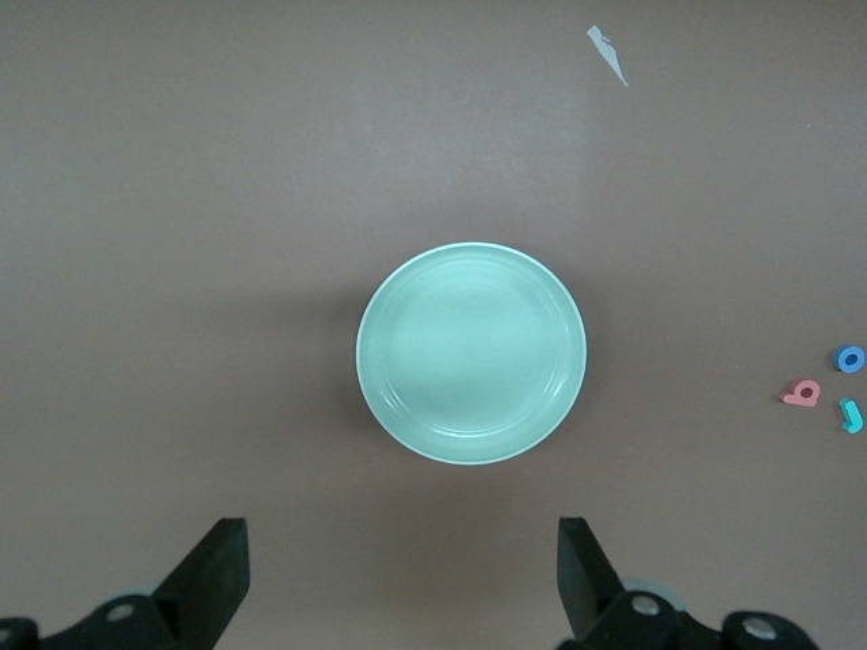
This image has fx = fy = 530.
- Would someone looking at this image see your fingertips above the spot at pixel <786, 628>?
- yes
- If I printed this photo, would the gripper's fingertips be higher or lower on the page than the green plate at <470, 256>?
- lower
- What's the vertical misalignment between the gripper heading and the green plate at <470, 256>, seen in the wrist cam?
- 10.0 centimetres up
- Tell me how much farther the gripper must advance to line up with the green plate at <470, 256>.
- about 29.0 centimetres
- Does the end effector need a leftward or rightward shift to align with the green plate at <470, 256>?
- right
